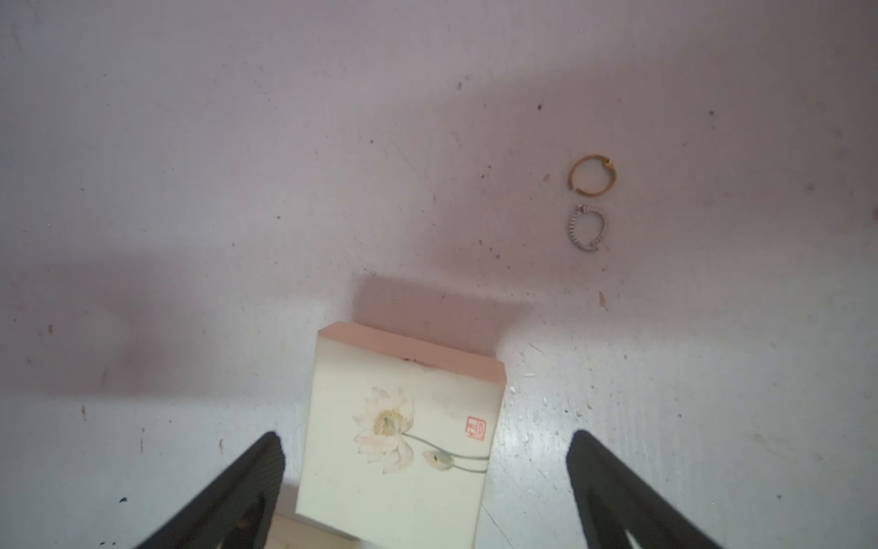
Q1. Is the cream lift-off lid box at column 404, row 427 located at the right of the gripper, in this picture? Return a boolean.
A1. false

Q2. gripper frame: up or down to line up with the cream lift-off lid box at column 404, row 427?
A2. down

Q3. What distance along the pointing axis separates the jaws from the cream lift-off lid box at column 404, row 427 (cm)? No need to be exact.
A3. 4cm

